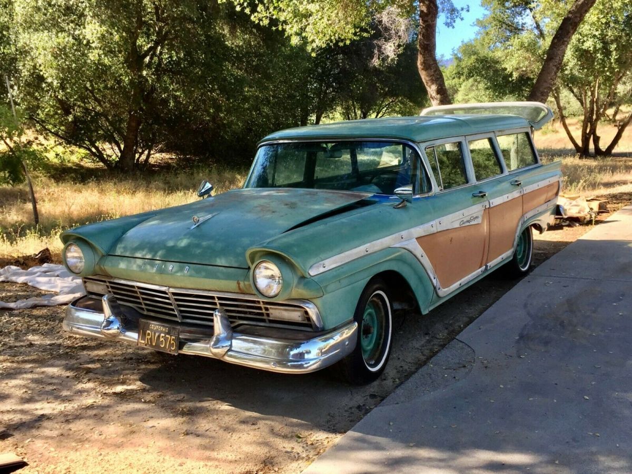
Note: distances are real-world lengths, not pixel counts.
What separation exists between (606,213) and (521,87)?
1724cm

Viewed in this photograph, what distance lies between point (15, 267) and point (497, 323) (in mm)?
5201

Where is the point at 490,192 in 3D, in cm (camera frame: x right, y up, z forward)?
(151, 38, 522)

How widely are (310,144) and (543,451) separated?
282 cm

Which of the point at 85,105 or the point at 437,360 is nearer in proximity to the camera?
the point at 437,360

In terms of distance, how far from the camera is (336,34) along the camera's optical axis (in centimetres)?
1180

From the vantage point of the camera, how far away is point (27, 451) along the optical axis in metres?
3.20

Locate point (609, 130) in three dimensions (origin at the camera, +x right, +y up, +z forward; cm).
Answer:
(1917, 698, 3959)

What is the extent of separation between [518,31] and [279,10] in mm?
12490

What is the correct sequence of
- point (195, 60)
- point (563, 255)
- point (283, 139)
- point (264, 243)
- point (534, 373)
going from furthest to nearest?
point (195, 60) > point (563, 255) > point (283, 139) > point (534, 373) > point (264, 243)

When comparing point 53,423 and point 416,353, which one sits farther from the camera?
point 416,353

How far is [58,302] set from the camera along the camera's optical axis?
5734mm

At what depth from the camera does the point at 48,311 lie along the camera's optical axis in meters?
5.54

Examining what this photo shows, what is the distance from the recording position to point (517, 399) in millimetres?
3604

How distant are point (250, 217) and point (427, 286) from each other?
1.34 meters

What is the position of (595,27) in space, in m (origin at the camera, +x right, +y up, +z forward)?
(8.98, 6.74, 19.45)

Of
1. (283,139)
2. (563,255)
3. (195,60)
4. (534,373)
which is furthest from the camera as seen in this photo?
(195,60)

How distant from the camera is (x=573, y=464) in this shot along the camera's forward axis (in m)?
2.93

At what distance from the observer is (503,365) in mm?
4105

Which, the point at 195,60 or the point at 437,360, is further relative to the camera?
the point at 195,60

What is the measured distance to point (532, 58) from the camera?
22.1 meters

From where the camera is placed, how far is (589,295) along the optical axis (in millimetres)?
5562

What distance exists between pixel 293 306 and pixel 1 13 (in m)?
15.9
